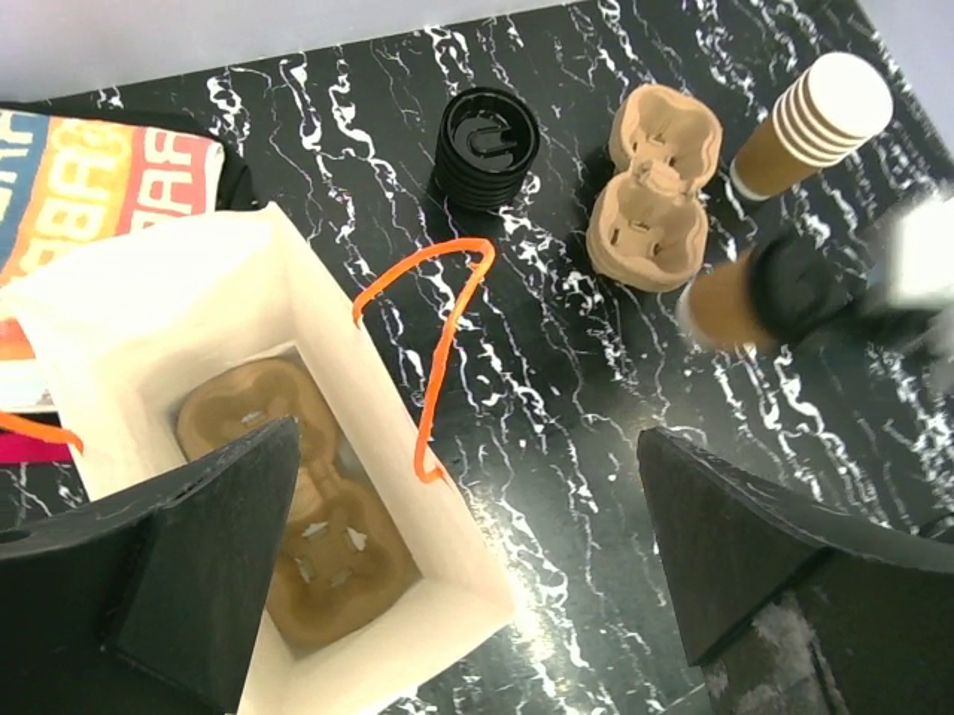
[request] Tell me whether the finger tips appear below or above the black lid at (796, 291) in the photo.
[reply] below
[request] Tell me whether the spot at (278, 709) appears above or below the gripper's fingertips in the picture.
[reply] below
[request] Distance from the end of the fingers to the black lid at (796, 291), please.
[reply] 32.0 cm
